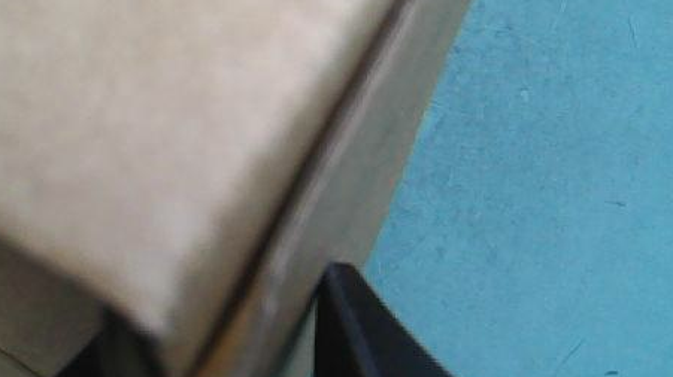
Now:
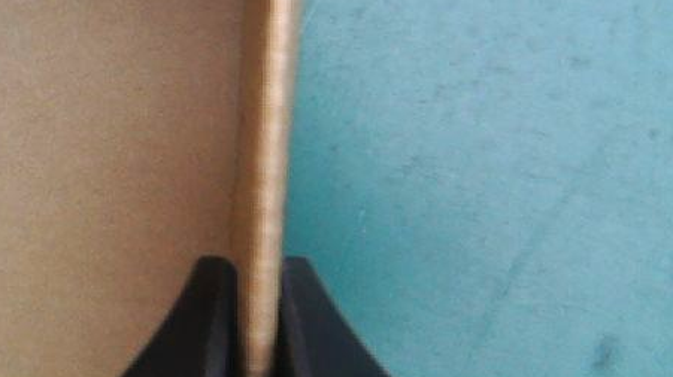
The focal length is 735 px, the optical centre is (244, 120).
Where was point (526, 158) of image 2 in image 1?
out of view
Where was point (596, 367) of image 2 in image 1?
out of view
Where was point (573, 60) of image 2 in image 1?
out of view
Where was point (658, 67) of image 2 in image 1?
out of view
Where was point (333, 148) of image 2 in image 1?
out of view
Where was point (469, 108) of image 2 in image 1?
out of view
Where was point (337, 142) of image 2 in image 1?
out of view
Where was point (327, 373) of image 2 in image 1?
on the gripper
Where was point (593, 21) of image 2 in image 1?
out of view
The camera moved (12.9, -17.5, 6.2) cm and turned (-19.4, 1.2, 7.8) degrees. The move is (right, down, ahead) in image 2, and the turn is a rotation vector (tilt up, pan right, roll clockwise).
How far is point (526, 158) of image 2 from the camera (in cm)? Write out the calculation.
Match in image 1: out of view, so can't triangulate
Estimated depth ≈ 18.0 cm
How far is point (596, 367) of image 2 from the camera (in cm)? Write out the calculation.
Match in image 1: out of view, so can't triangulate
Estimated depth ≈ 18.2 cm
